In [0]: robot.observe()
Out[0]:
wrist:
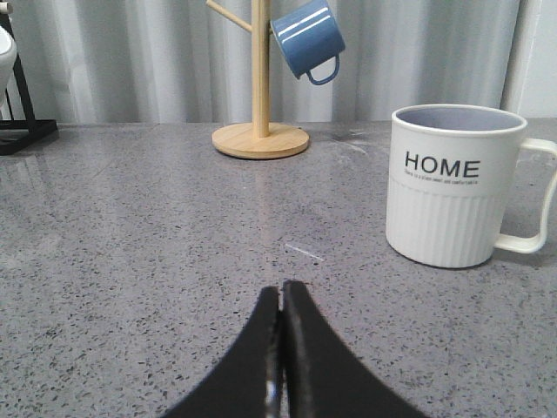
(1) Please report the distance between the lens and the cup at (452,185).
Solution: around 26.9cm
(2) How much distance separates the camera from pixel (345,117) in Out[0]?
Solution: around 73.4cm
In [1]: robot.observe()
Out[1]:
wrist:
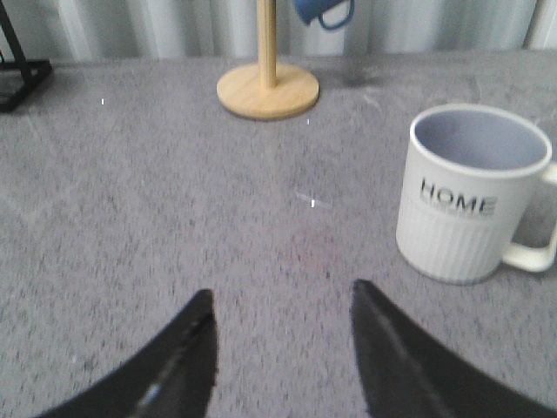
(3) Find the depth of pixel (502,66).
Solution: around 58.7cm
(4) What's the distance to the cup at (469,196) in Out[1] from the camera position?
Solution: around 25.7cm
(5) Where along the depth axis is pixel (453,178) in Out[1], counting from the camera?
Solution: around 25.5cm
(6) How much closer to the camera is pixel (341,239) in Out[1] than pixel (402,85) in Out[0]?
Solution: 36.1cm
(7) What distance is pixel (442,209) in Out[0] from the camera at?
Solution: around 27.8cm
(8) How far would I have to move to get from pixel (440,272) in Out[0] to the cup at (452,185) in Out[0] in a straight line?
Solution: around 6.3cm
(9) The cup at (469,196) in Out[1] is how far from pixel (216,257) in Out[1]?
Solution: around 18.6cm
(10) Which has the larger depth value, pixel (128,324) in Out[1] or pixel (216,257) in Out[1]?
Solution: pixel (216,257) in Out[1]
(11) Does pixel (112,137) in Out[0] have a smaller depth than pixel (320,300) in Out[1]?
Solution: no
